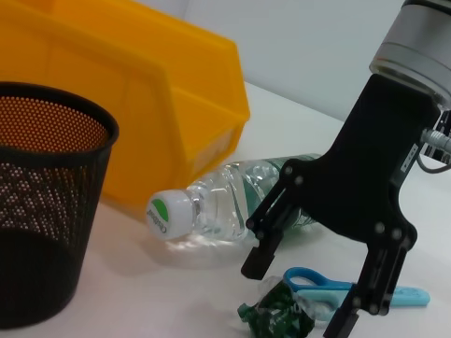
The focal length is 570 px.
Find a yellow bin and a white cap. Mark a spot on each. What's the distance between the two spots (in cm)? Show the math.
Yellow bin: pixel (164, 76), depth ≈ 38.4 cm
White cap: pixel (171, 212), depth ≈ 37.1 cm
Offset in the image plane ≈ 9.0 cm
Depth offset = 38.4 - 37.1 = 1.3 cm
Total distance = √(offset in the image plane² + depth offset²) = √(9.0² + 1.3²) = 9.1 cm
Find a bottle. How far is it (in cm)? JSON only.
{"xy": [215, 207], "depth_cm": 39.9}
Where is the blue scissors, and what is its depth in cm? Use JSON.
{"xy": [329, 291], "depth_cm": 40.2}
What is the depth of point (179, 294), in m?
0.361
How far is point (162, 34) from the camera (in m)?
0.515
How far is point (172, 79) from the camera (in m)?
0.524
